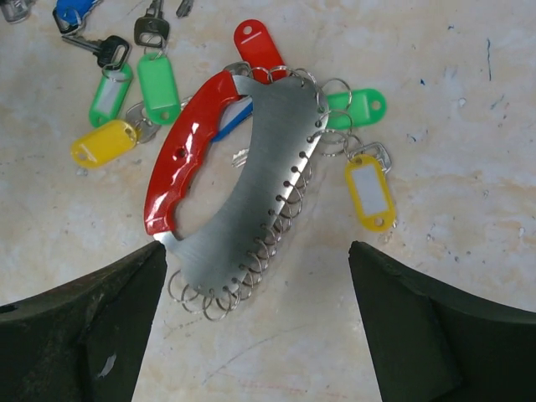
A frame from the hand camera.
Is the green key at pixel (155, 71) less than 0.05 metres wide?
Yes.
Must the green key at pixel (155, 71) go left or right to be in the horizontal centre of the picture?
right
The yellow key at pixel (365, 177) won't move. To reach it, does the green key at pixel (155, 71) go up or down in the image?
down
